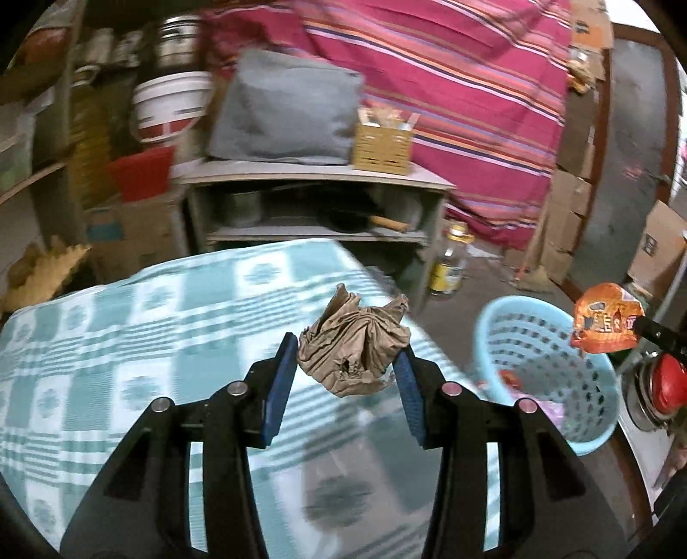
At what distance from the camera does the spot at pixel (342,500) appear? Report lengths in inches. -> Approx. 5.5 inches
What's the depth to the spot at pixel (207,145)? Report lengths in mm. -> Approx. 782 millimetres
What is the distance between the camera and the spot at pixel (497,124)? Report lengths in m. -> Approx. 0.937 metres
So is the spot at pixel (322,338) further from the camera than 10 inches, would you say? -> No
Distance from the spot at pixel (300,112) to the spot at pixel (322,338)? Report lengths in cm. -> Approx. 70.9 centimetres
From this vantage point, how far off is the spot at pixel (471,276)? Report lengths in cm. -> Approx. 135.6 centimetres
